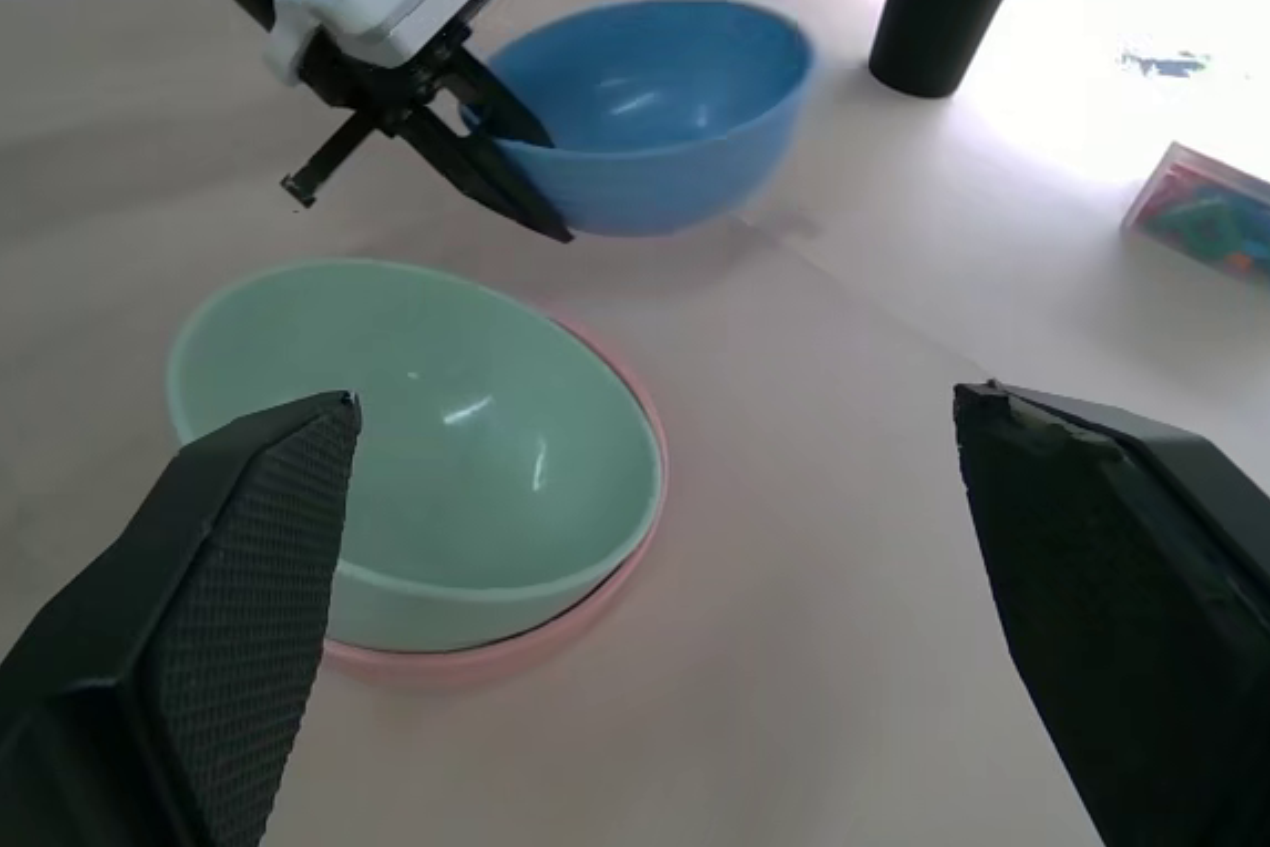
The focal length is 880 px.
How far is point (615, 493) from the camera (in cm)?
27.2
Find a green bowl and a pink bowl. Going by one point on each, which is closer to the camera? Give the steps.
Green bowl: at (504, 488), depth ≈ 29.4 cm
Pink bowl: at (459, 670), depth ≈ 25.6 cm
Depths: 25.6 < 29.4
Answer: pink bowl
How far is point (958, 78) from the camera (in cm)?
54.5
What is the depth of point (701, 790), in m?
0.240
